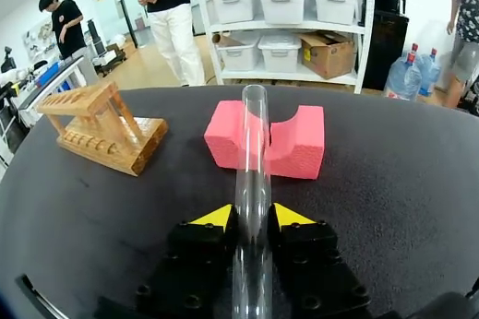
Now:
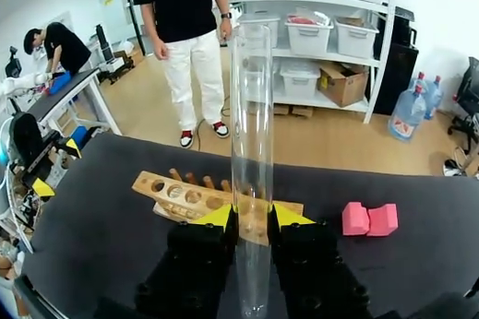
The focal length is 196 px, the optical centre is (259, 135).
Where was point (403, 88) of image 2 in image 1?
[395, 59]
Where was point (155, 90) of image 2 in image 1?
[143, 78]
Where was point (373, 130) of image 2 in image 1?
hidden
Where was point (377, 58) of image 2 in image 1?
[362, 24]
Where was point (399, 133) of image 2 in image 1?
hidden
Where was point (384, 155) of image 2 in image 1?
hidden
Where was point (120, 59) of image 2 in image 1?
[112, 52]
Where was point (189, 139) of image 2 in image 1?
hidden
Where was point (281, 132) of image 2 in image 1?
hidden
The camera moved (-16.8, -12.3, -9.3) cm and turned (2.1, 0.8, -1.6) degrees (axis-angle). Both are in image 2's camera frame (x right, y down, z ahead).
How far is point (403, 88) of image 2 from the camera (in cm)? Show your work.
In image 1: (395, 59)
Lens distortion: too large to triangulate
Depth ≈ 134.0 cm
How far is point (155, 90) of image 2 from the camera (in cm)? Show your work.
In image 1: (143, 78)
Lens distortion: too large to triangulate
Depth ≈ 223.3 cm
